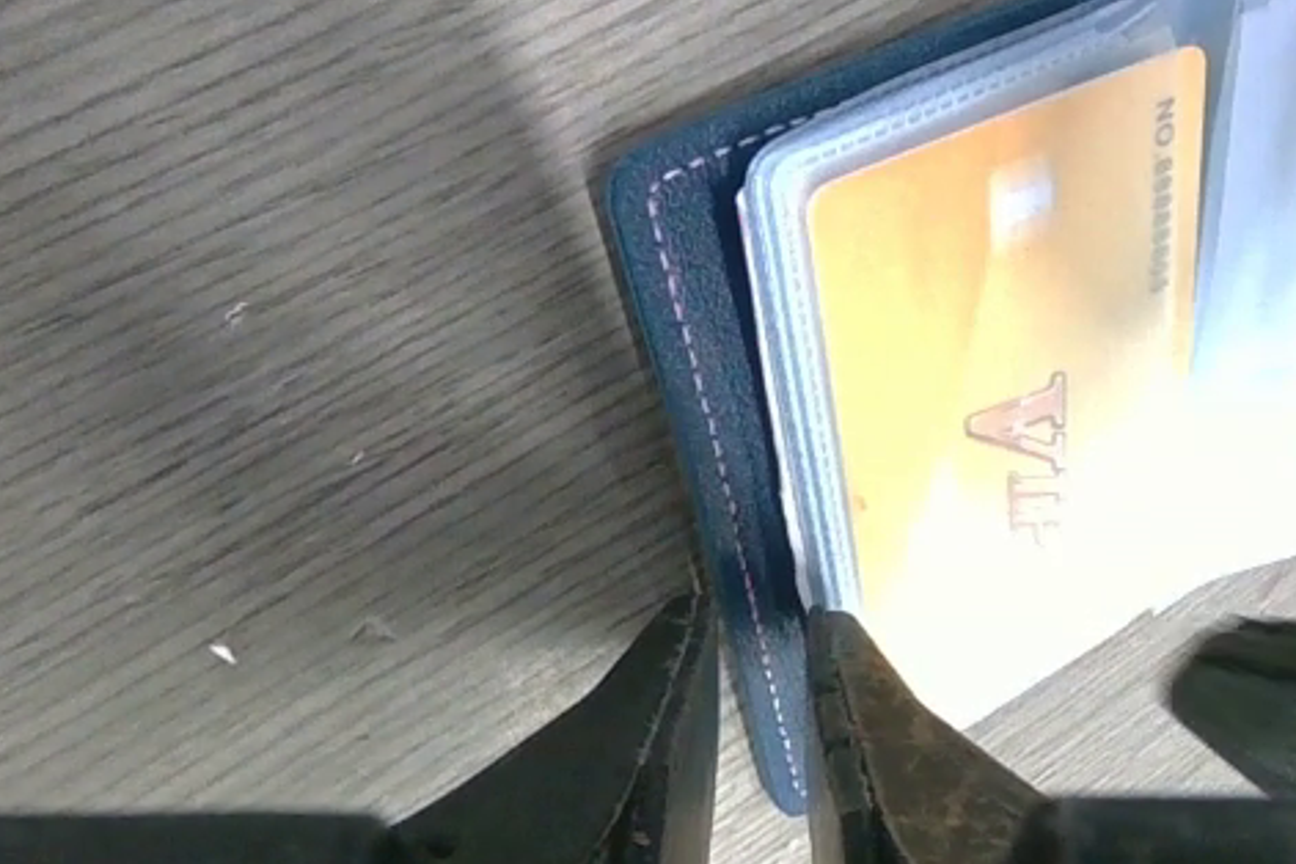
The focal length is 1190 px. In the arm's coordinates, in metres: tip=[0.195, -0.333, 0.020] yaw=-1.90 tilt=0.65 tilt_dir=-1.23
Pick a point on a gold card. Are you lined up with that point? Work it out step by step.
Gold card: pixel (1005, 243)
Where the gripper would land if it went straight down: (750, 628)
Offset right in the picture: about 0.031 m
Offset up in the picture: about 0.046 m
Picture right, in the arm's axes = (cos(yaw), sin(yaw)) = (cos(-1.90), sin(-1.90)) = (-0.323, -0.946)
Picture up, in the arm's axes = (-sin(yaw), cos(yaw)) = (0.946, -0.323)
Move = offset right * picture right + offset up * picture up = 0.031 * (-0.323, -0.946) + 0.046 * (0.946, -0.323) = (0.034, -0.044) m
New position = tip + move = (0.195, -0.333) + (0.034, -0.044) = (0.229, -0.377) m
Distance to move = sqrt(0.034^2 + (-0.044)^2) = 0.056 m
Lined up (within 0.02 m)? 0.056 >= 0.02, so no
